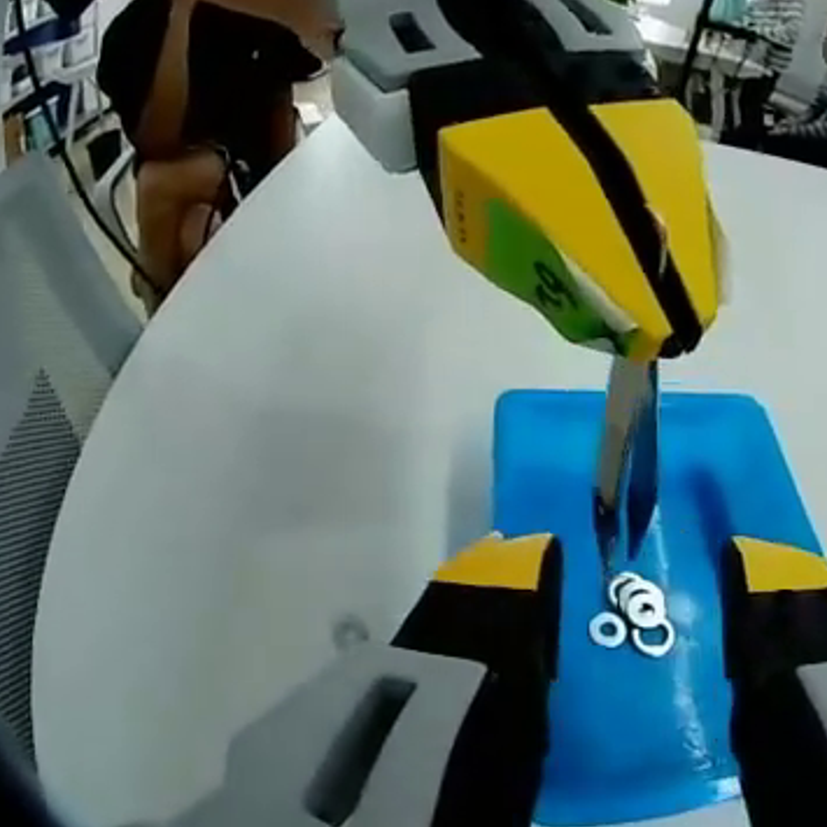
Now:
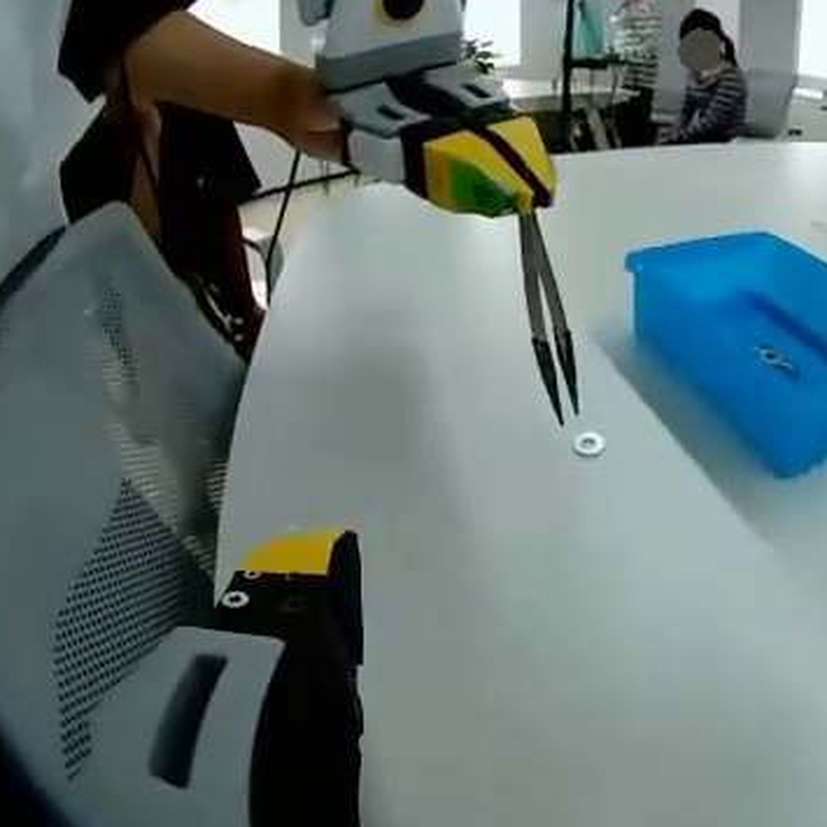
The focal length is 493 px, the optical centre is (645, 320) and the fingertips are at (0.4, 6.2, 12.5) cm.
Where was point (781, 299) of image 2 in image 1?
[736, 503]
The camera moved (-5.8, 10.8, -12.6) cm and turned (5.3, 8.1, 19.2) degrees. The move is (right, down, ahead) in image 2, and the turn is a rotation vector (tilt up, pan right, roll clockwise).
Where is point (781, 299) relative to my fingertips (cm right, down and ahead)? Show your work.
In image 1: (736, 503)
Lens distortion: small
With the camera's turn undone = (736, 503) rotated by (-5.3, -8.1, -19.2) degrees = (732, 521)
Parallax in y = 521 − 299 = 222 px
Pixels from centre = 521 − 320 = 201 px
Depth = (focal length × move down − pixels from centre × move ahead) ÷ parallax = (493 × 10.8 − 201 × (-12.6)) ÷ 222 = (5324.4 − (-2532.6)) ÷ 222 = 7857 ÷ 222 = 35.4 cm
Right of the camera ≈ 10.0 cm
Down from the camera ≈ -1.5 cm
From the fingertips = (right, down, depth) − fingertips = (10.0, -1.5, 35.4) − (0.4, 6.2, 12.5) = (9.6, -7.7, 22.9) cm
If I closed now, would that point be between the fingertips? no
